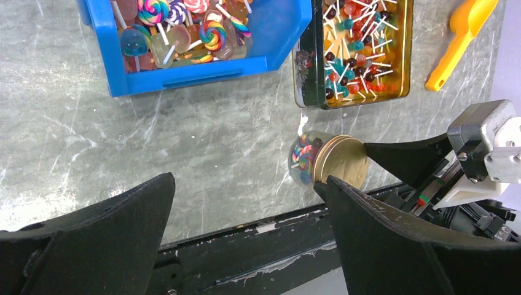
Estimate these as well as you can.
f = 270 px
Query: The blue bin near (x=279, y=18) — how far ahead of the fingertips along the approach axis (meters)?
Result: 0.149 m.
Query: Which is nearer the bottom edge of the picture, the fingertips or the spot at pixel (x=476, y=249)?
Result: The spot at pixel (x=476, y=249).
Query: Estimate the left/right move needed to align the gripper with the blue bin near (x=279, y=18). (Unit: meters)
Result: 0.021 m right.
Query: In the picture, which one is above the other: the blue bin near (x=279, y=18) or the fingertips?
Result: The blue bin near (x=279, y=18).
